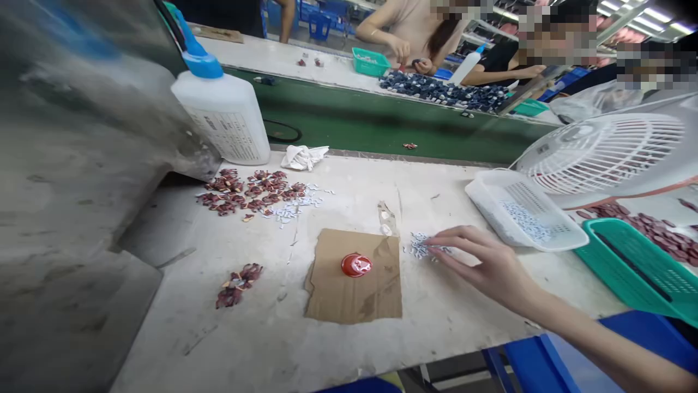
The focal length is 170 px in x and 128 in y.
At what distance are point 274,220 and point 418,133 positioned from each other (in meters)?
0.67

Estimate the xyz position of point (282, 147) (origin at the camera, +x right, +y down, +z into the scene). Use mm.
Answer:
(-124, -128, 331)

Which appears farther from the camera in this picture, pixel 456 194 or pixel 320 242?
pixel 456 194

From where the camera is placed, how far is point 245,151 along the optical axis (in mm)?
256

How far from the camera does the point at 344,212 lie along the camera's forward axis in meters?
0.29

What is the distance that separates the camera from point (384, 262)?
251 mm

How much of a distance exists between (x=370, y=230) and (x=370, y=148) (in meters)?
0.44

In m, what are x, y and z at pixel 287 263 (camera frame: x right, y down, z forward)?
(-0.078, 0.116, 0.226)

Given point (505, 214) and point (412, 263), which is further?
point (505, 214)

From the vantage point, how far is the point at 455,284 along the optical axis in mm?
255

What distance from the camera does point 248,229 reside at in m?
0.24

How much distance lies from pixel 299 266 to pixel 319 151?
0.26m

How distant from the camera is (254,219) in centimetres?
24.8

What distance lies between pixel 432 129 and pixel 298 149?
63.5 centimetres

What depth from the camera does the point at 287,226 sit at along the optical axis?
253 millimetres

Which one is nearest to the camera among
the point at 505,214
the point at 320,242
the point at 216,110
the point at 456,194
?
the point at 216,110

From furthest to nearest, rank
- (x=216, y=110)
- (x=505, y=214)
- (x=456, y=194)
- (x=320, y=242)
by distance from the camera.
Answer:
(x=456, y=194), (x=505, y=214), (x=320, y=242), (x=216, y=110)

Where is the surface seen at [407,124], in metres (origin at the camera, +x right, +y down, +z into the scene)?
(0.235, -0.362, 0.634)

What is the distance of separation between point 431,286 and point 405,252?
6.7 centimetres

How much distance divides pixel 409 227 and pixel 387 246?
66mm

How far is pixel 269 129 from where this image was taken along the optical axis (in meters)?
0.36

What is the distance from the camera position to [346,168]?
1.139ft

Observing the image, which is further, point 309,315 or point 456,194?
point 456,194
